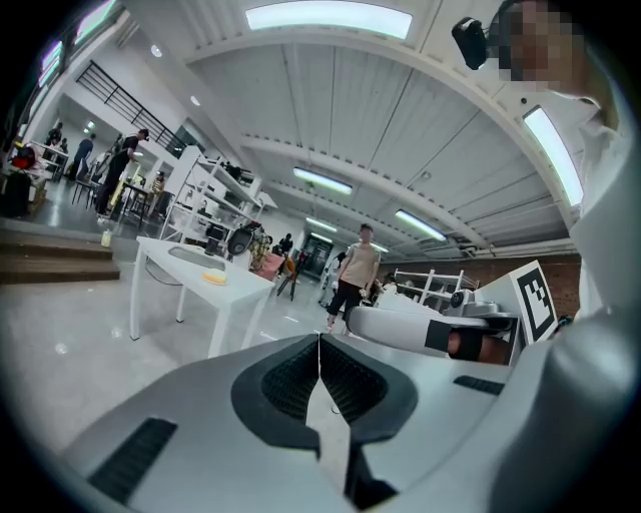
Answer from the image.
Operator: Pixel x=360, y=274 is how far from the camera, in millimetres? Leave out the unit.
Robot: 2102
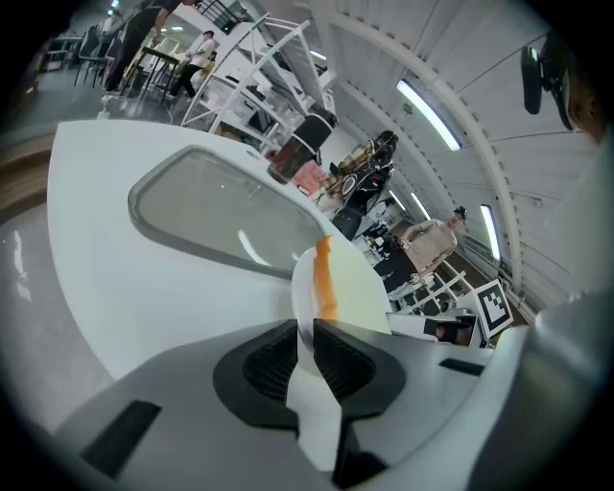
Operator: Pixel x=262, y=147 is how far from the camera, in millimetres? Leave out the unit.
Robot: 2780
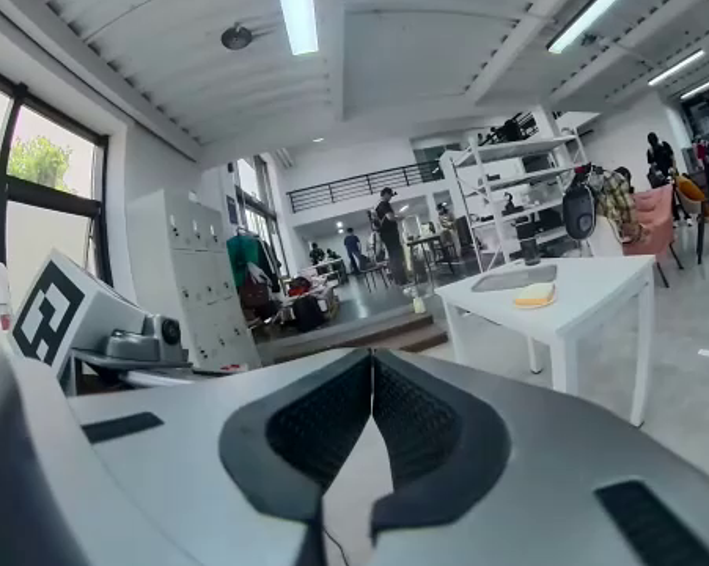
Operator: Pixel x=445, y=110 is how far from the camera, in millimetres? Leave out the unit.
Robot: 2587
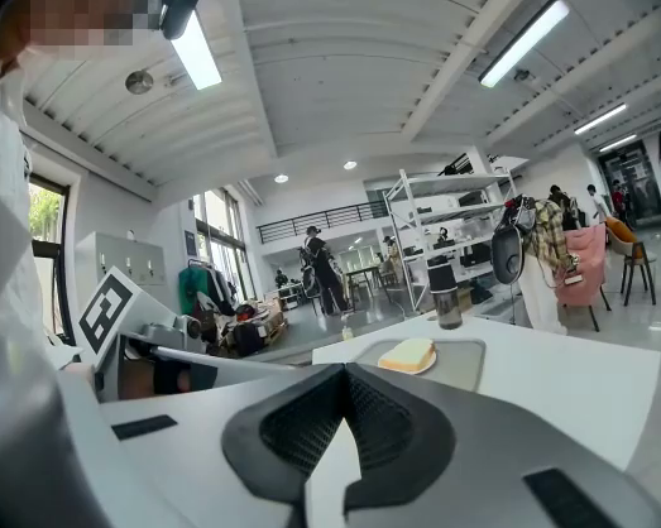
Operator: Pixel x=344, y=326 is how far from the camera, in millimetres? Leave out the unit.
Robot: 2747
